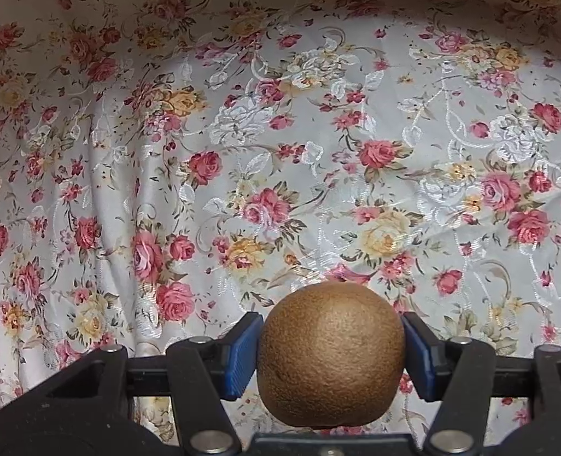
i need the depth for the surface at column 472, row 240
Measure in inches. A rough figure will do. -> 9 in
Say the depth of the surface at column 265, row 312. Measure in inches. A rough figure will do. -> 9 in
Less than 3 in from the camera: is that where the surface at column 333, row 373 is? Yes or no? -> No
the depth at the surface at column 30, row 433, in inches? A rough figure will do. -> 2 in
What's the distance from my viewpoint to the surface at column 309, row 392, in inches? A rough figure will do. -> 4 in
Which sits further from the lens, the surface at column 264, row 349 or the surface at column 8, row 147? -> The surface at column 8, row 147
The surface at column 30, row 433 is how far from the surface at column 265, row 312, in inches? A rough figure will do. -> 7 in
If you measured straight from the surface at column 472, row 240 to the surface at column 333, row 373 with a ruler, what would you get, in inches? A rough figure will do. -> 6 in
